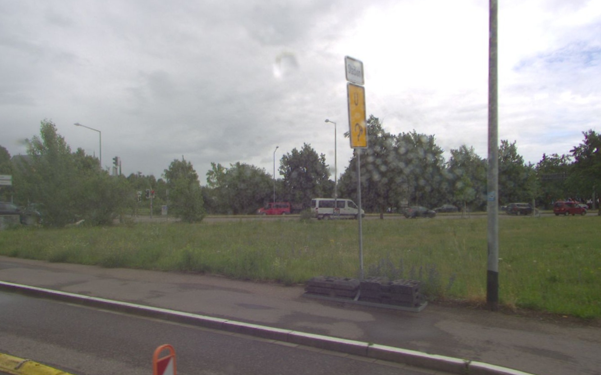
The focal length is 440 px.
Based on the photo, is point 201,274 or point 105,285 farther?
point 201,274

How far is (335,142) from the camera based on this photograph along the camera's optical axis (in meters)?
44.5

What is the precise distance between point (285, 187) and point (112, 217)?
45.4m

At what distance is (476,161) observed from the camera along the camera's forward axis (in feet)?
259

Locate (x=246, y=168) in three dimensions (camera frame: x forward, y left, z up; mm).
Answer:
(72984, 8867, 2947)

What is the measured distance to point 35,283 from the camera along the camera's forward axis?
845cm

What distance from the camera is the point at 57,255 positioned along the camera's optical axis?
11444 millimetres

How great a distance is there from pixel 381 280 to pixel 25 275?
7552 millimetres

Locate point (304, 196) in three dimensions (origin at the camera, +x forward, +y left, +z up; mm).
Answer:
(72882, -552, -1516)

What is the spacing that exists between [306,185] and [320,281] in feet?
208

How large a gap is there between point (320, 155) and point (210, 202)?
64.7ft

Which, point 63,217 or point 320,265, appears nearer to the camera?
point 320,265

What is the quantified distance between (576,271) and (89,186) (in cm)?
2430

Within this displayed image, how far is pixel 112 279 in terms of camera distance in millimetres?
8698

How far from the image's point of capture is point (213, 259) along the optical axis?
1022cm

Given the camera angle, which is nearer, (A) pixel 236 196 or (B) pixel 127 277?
(B) pixel 127 277

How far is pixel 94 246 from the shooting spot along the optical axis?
1233 cm

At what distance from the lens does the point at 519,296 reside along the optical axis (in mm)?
6422

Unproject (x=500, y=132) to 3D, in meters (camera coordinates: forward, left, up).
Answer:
(6.12, -2.73, 0.72)

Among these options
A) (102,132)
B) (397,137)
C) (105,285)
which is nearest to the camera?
(105,285)

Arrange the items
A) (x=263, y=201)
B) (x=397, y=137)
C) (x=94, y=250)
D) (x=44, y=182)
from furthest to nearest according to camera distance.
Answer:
(x=263, y=201)
(x=397, y=137)
(x=44, y=182)
(x=94, y=250)

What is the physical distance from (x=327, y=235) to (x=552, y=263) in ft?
40.2

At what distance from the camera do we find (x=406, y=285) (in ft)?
20.3
